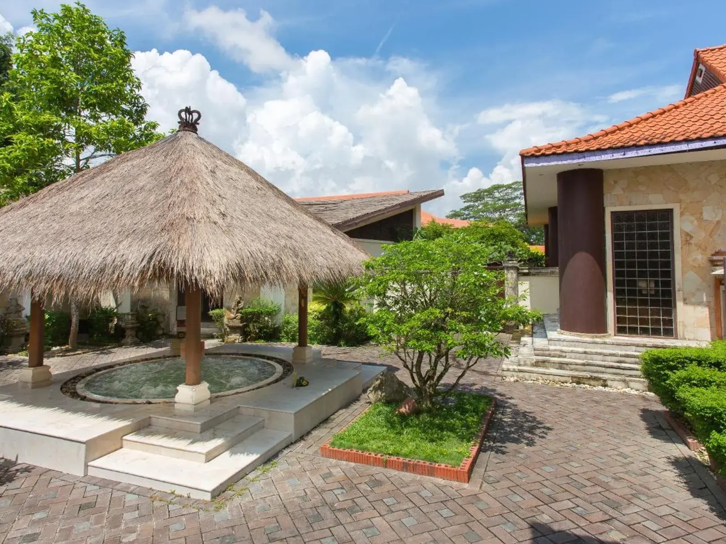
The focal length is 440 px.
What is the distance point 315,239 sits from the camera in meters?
7.88

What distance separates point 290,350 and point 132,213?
571cm

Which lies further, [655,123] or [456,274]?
[655,123]

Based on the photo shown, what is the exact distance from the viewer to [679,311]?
10.2 meters

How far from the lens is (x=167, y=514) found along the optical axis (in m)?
4.30

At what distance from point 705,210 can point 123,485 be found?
465 inches

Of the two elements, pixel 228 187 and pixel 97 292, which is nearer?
pixel 97 292

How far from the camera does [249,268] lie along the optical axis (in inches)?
222

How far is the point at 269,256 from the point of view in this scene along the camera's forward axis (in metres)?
6.08

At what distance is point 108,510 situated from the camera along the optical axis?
4331mm

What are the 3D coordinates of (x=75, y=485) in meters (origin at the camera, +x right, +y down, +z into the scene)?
(-3.22, 2.38, 4.83)

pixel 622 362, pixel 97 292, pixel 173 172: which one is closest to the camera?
pixel 97 292

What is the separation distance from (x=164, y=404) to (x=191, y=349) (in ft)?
3.55

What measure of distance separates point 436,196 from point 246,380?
46.7ft

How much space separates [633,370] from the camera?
362 inches

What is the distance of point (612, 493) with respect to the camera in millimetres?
4913

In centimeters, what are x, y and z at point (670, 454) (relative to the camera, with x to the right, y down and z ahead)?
(387, 230, 596)

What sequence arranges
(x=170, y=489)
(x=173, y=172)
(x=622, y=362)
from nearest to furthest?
(x=170, y=489) → (x=173, y=172) → (x=622, y=362)

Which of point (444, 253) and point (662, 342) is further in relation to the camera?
point (662, 342)

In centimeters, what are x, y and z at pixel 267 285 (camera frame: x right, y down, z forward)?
(-142, 19, 644)

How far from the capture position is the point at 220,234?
5.62 m

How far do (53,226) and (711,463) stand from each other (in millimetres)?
9374

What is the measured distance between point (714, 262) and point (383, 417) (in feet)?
26.2
